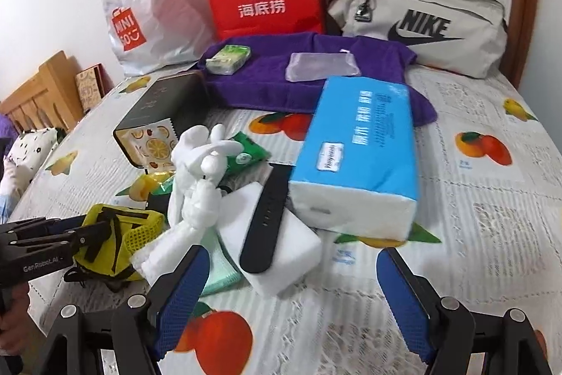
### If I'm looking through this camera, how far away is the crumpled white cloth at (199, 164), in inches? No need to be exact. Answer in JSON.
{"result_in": 8}

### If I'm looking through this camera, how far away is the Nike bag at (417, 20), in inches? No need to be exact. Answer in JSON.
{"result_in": 14}

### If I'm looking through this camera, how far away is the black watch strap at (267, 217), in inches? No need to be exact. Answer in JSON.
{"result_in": 7}

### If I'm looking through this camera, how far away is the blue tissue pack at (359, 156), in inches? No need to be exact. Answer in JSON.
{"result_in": 7}

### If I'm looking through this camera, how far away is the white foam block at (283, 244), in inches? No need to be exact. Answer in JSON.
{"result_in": 6}

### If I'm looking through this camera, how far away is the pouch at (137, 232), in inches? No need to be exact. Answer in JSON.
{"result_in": 7}

